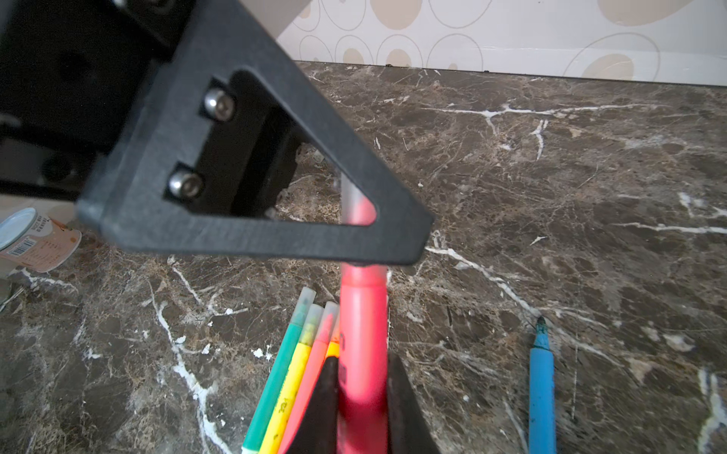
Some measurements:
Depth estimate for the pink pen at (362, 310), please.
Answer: 7.6cm
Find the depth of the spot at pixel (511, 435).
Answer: 18.0cm
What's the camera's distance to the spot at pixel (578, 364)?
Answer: 19.2cm
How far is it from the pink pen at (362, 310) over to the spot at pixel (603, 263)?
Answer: 26.3cm
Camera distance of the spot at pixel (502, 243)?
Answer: 25.7cm
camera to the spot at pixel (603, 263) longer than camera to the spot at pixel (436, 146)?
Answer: no
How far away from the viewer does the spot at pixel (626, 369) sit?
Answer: 18.5cm
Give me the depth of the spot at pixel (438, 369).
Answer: 21.1cm
